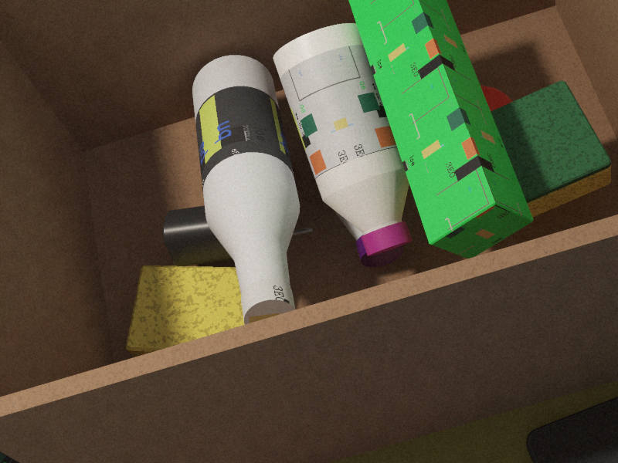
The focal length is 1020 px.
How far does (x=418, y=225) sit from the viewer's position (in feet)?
2.33

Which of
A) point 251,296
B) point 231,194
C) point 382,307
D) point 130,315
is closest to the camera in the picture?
point 382,307

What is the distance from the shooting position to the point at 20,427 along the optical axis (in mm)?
482

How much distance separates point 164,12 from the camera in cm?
68.2

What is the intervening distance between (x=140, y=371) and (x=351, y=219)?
220 mm

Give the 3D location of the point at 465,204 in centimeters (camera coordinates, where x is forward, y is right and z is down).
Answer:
(55.4, 8.5, -1.5)

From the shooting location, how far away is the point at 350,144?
624 millimetres

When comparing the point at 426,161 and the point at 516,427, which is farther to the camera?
the point at 516,427

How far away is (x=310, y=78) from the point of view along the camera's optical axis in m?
0.63

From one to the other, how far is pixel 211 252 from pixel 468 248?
190mm

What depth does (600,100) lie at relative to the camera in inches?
28.53

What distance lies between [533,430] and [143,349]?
258 millimetres

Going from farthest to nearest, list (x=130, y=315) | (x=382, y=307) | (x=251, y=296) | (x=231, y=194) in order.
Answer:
(x=130, y=315)
(x=231, y=194)
(x=251, y=296)
(x=382, y=307)

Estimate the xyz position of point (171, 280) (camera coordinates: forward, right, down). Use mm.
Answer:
(695, -94, 34)

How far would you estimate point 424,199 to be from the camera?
0.57 metres

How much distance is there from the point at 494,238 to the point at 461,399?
10.0 cm

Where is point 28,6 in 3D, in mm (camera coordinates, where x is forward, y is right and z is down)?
(649, -179, -144)

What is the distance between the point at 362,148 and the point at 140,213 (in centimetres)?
21.2

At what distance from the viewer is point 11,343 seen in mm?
532

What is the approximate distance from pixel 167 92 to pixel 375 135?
20.0 centimetres

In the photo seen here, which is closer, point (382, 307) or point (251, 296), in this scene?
point (382, 307)

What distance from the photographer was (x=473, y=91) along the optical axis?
23.74 inches
